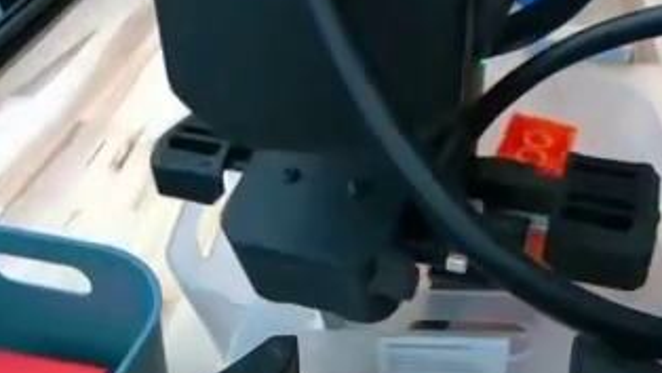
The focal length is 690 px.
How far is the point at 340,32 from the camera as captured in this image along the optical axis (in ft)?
0.337

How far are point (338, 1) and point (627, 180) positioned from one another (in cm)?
14.7

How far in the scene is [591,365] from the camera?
94mm

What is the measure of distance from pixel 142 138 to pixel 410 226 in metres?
0.319

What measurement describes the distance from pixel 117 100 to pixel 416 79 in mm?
418

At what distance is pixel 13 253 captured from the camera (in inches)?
10.80

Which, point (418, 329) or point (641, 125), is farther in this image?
point (641, 125)

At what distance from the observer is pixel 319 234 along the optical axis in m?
0.176

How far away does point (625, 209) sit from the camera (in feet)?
0.683

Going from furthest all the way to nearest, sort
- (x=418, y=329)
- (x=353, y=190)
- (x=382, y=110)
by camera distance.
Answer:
(x=418, y=329), (x=353, y=190), (x=382, y=110)

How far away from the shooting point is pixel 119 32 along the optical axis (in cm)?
58.1

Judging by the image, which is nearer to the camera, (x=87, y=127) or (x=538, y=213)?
(x=538, y=213)

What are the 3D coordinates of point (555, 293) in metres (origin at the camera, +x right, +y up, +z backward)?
(0.032, -0.015, -0.093)

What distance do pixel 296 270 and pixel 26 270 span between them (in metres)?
0.160

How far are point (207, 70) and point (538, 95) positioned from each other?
0.373 meters

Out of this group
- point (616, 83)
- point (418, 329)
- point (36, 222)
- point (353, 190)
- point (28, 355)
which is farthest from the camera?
point (616, 83)

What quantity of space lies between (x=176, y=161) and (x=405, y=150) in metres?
0.166

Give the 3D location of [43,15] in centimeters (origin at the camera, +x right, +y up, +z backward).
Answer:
(-24.1, 14.2, -60.3)

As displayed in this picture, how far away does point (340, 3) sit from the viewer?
0.350ft

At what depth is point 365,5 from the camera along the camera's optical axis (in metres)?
0.111

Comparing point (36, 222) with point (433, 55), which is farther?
point (36, 222)

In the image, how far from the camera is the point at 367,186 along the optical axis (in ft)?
0.592

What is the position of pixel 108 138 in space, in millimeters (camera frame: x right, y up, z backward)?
(-145, 31, -462)
